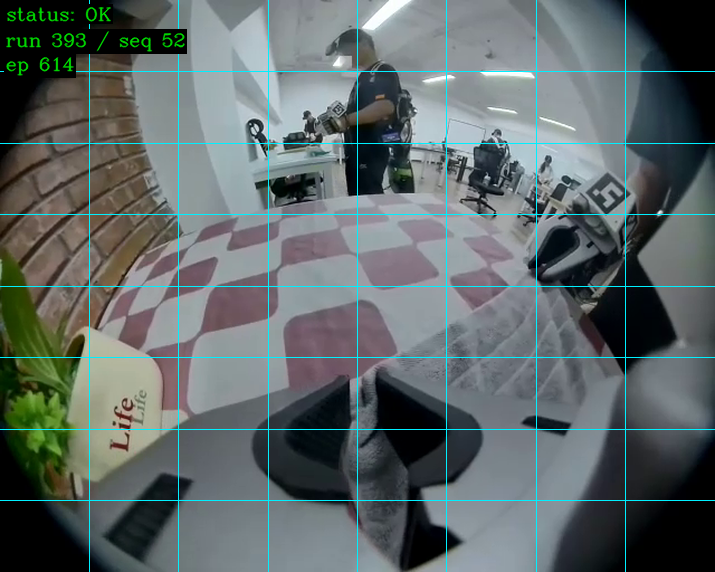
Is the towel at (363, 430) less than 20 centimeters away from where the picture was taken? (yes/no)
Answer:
Yes.
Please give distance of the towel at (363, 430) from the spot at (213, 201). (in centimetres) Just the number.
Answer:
67.6
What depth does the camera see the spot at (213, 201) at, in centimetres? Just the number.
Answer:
39.9
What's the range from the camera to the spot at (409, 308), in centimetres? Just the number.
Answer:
15.3
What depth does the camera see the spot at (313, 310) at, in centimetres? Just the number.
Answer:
15.0
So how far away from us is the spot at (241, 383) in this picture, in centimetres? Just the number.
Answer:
10.3
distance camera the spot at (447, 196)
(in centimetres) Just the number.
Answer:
39.2
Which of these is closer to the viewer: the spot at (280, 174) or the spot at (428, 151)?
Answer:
spot at (280, 174)
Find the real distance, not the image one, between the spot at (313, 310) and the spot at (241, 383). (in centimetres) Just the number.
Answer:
8.5
